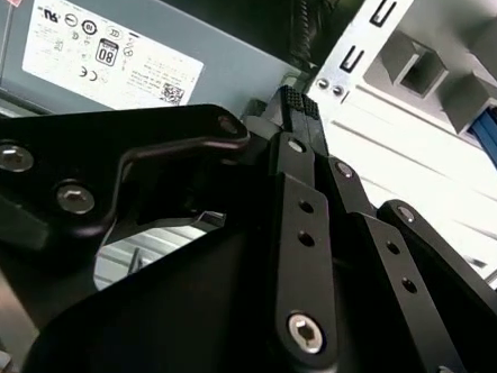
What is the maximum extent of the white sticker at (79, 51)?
7.7 cm
